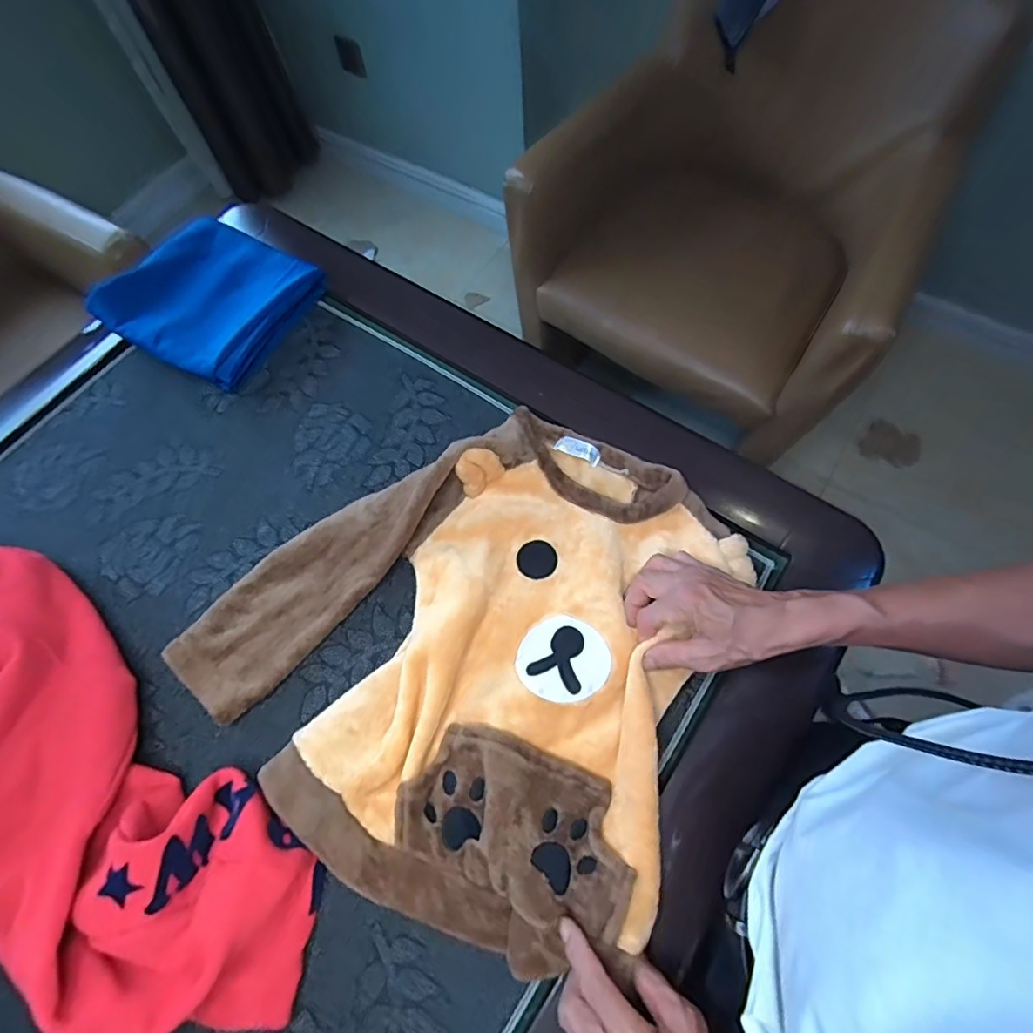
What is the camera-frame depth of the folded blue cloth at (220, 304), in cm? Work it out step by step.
Edge pixels: (98, 285), (260, 362)
True size across the line of sight ≈ 22.0 cm
Size in pixels = √((260 − 98)² + (362 − 285)²) = 179 px
Focal length ≈ 540 px
Depth = focal length × true size / size in pixels = 540 × 22.0 / 179 = 66.4 cm
